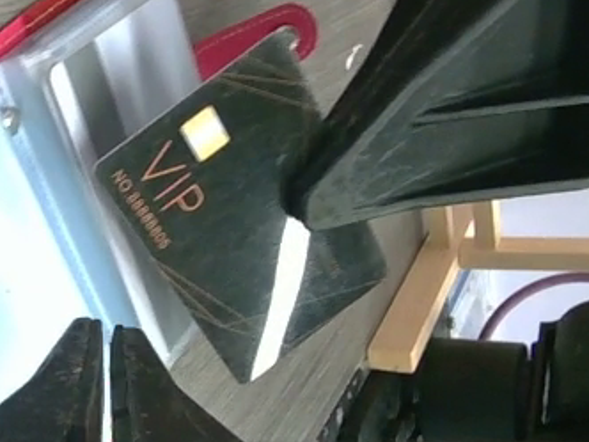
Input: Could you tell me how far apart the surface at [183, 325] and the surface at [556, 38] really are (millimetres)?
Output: 119 millimetres
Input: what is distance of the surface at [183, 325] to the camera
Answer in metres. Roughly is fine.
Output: 0.21 metres
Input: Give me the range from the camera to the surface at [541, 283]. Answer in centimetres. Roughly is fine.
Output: 52 centimetres
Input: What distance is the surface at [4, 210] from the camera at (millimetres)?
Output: 154 millimetres
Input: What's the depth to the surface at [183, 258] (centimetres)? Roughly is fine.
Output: 19 centimetres
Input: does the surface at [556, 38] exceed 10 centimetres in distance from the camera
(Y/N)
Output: Y
